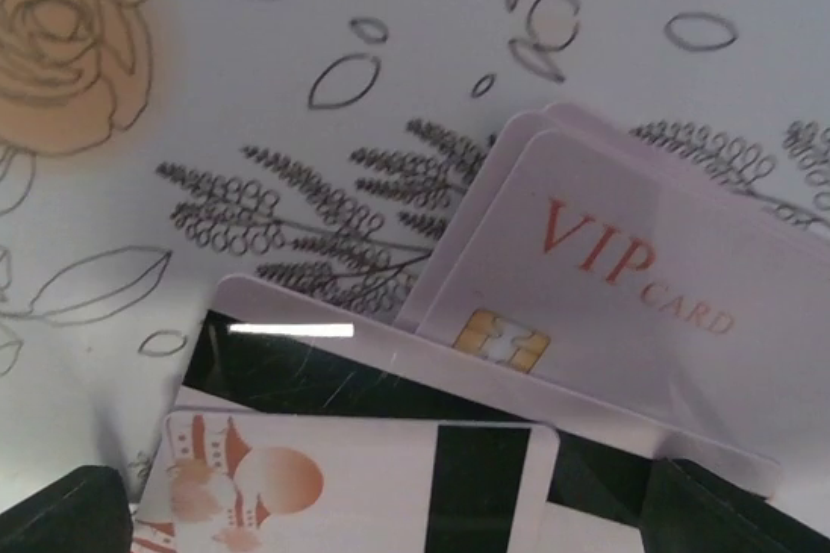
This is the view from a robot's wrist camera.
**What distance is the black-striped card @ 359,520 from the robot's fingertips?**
0.7 centimeters

